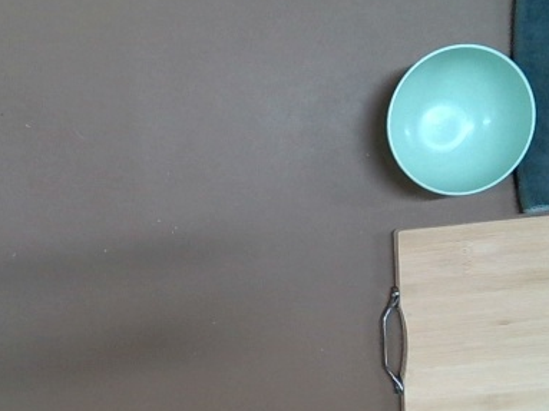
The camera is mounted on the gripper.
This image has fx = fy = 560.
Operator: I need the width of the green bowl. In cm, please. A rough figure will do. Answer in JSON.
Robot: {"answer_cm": 13}
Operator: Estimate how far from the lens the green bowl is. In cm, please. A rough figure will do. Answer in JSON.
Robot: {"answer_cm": 53}
